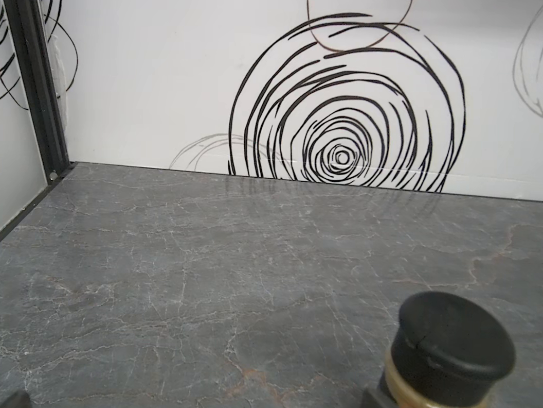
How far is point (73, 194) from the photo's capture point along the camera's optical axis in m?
0.394

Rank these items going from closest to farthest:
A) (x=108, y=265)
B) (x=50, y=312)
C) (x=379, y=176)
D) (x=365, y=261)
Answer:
(x=50, y=312) < (x=108, y=265) < (x=365, y=261) < (x=379, y=176)

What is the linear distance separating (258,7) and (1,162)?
1.240 ft

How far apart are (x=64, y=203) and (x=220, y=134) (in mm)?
239

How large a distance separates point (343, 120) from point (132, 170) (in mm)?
304

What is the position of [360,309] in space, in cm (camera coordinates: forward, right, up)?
(31.2, 7.1, -8.3)

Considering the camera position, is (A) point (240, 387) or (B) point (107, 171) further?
(B) point (107, 171)

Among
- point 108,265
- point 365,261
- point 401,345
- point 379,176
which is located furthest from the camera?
point 379,176

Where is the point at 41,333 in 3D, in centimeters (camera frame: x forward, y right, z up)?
(23.4, -17.7, -9.4)

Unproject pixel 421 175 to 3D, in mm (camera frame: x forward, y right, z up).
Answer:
(550, 205, 37)

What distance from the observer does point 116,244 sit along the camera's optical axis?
330mm

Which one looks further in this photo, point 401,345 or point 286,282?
point 286,282

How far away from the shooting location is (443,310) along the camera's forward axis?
0.555 feet

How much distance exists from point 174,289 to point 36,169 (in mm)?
329

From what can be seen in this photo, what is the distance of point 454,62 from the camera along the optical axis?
48.8 cm

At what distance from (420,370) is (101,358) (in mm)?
200

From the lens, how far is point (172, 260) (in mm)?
324

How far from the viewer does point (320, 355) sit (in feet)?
0.875

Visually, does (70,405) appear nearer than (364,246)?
Yes

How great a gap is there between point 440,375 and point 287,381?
0.118 m

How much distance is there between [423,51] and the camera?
48.1 cm

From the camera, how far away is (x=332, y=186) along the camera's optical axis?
0.489 meters

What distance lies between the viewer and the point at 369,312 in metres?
0.311
